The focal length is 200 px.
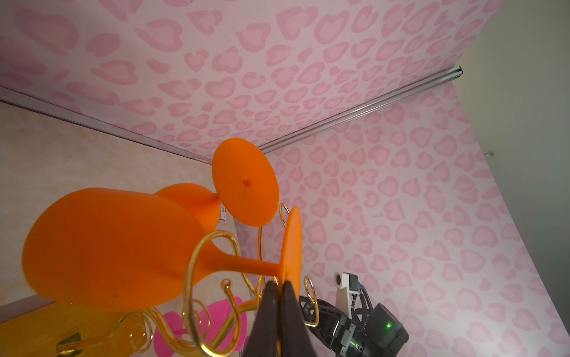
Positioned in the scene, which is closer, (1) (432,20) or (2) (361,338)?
(2) (361,338)

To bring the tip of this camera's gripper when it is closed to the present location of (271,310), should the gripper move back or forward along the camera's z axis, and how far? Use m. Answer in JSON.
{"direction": "back", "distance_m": 0.021}

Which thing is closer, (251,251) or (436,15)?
(436,15)

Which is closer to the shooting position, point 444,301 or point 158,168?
point 158,168

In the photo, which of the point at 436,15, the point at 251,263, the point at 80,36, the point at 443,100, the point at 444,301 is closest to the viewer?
the point at 251,263

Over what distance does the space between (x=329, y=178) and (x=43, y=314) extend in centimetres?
76.4

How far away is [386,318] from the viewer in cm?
42.6

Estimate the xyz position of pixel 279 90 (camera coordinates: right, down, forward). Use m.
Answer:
(0.005, -0.223, 0.540)

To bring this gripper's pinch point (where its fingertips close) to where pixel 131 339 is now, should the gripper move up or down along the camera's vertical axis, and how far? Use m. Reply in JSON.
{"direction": "down", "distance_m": 0.200}

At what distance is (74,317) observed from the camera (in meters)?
0.281

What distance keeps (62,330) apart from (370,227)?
80.2cm

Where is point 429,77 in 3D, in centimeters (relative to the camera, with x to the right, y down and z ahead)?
(54.0, -33.4, 70.6)

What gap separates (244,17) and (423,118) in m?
0.712

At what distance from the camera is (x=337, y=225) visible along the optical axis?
78.1 cm

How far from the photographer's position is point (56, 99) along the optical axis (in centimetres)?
35.8

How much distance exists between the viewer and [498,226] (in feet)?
2.139

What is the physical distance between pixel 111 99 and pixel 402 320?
102.6cm

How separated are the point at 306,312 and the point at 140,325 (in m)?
0.311

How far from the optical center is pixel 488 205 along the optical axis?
0.663 m

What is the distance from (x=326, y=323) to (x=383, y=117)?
0.683 meters

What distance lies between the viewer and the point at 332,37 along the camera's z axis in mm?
432

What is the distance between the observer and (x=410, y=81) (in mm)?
715

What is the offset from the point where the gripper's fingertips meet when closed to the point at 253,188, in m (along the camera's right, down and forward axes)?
(-0.022, -0.042, 0.093)

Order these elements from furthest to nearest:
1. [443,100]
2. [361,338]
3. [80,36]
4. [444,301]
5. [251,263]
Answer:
[443,100], [444,301], [361,338], [80,36], [251,263]

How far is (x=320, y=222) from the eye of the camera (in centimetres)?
79.9

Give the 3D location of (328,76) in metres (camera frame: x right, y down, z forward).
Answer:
(0.143, -0.265, 0.556)

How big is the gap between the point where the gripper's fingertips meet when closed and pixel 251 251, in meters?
0.810
